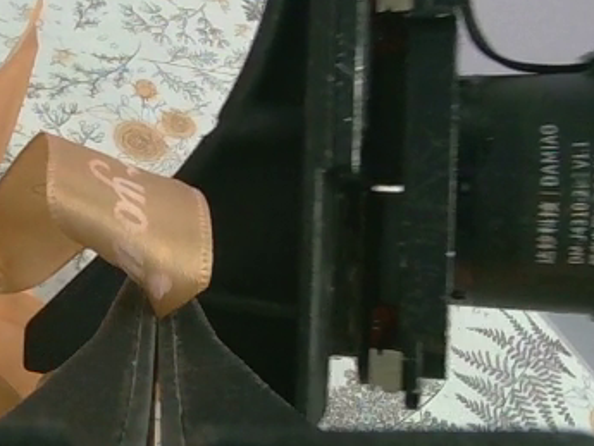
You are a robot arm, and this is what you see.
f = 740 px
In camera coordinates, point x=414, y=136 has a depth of 16 centimeters.
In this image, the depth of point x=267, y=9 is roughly 15 centimeters.
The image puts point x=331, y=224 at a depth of 15 centimeters.
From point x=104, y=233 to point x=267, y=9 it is 7 centimeters.
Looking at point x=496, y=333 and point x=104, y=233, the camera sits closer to point x=104, y=233.
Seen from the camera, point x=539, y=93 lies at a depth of 17 centimeters.
